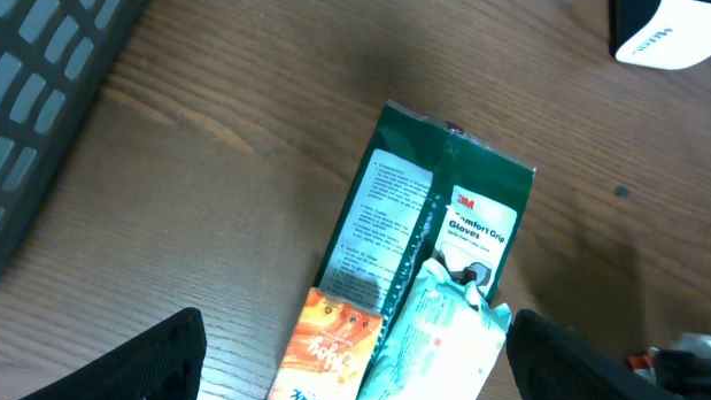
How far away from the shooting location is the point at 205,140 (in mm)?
275

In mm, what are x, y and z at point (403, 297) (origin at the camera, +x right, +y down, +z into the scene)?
(35, 70, 270)

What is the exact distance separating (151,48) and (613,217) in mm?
408

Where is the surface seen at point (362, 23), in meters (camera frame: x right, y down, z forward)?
(0.006, -0.148, 0.311)

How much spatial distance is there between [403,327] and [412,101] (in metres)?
0.177

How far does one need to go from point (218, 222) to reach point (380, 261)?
12.1 cm

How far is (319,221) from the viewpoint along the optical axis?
283mm

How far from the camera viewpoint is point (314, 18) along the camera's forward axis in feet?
0.997

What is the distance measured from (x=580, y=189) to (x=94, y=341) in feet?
1.297

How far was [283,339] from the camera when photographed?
0.267 m

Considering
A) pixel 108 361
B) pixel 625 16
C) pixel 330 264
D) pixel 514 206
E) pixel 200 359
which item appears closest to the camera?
pixel 108 361

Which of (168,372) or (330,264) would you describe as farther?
(330,264)

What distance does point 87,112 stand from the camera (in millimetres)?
262

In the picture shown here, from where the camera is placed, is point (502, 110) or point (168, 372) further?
point (502, 110)

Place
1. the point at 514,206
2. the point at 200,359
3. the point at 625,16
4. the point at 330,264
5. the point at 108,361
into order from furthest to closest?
the point at 625,16
the point at 514,206
the point at 330,264
the point at 200,359
the point at 108,361

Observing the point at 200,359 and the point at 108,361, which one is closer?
the point at 108,361

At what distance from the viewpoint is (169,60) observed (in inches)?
10.95

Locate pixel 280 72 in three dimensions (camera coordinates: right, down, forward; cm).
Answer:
(-5.9, -10.0, 29.3)

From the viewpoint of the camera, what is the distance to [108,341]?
0.813ft

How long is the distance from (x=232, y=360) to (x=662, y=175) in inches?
15.95

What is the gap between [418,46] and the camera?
0.318 meters

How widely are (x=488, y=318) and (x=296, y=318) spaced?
13.5 cm

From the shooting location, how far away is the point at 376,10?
0.315 meters
